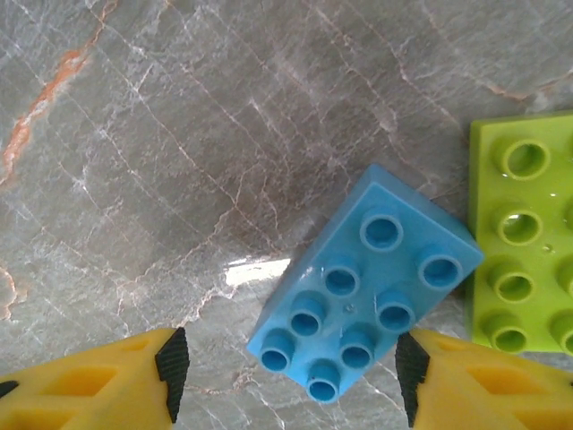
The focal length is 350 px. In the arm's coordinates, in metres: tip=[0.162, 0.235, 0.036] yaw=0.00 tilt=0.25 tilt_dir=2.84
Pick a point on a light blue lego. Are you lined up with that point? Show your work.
Light blue lego: at (390, 254)
Spot straight below the gripper: (292, 341)
Offset right in the picture ≈ 0.023 m
Offset up in the picture ≈ 0.027 m
Picture right, in the arm's axes = (cos(yaw), sin(yaw)) = (cos(0.00), sin(0.00)) = (1.000, 0.000)
Picture up, in the arm's axes = (-sin(yaw), cos(yaw)) = (0.000, 1.000)
Move = offset right * picture right + offset up * picture up = 0.023 * (1.000, 0.000) + 0.027 * (0.000, 1.000) = (0.023, 0.027) m
Goal = tip + move = (0.162, 0.235) + (0.023, 0.027) = (0.185, 0.262) m
Length of the move = sqrt(0.023^2 + 0.027^2) = 0.035 m
Lined up (within 0.02 m)? 0.035 >= 0.02, so no
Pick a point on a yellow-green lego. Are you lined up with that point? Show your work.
Yellow-green lego: at (520, 291)
Spot straight below the gripper: (292, 341)
Offset right in the picture ≈ 0.056 m
Offset up in the picture ≈ 0.017 m
Picture right, in the arm's axes = (cos(yaw), sin(yaw)) = (cos(0.00), sin(0.00)) = (1.000, 0.000)
Picture up, in the arm's axes = (-sin(yaw), cos(yaw)) = (0.000, 1.000)
Move = offset right * picture right + offset up * picture up = 0.056 * (1.000, 0.000) + 0.017 * (0.000, 1.000) = (0.056, 0.017) m
Goal = tip + move = (0.162, 0.235) + (0.056, 0.017) = (0.218, 0.252) m
Length of the move = sqrt(0.056^2 + 0.017^2) = 0.059 m
Lined up (within 0.02 m)? 0.059 >= 0.02, so no
